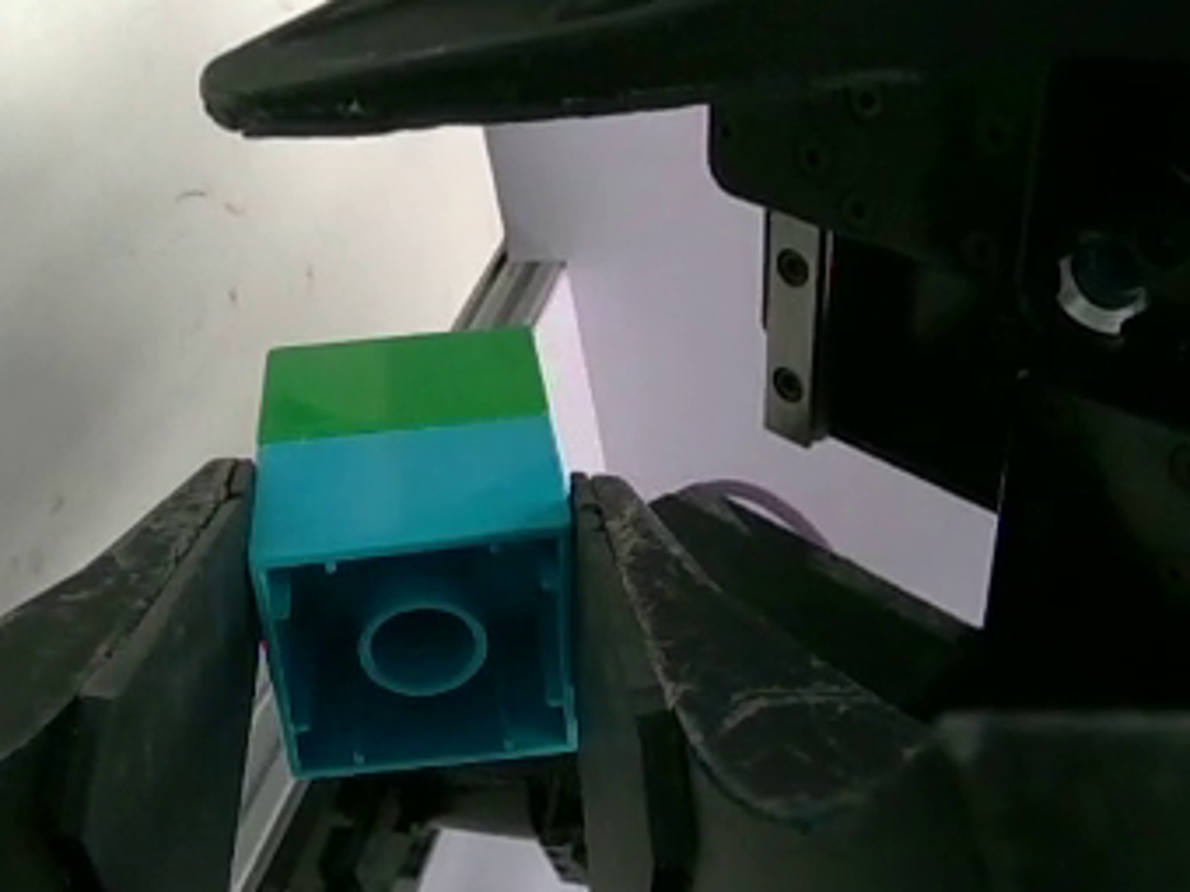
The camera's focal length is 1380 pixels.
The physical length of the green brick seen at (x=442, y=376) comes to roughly 1.2 inches.
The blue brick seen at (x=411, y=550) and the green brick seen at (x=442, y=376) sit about 1.1 inches from each other.
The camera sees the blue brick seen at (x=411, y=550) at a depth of 5.2 inches.
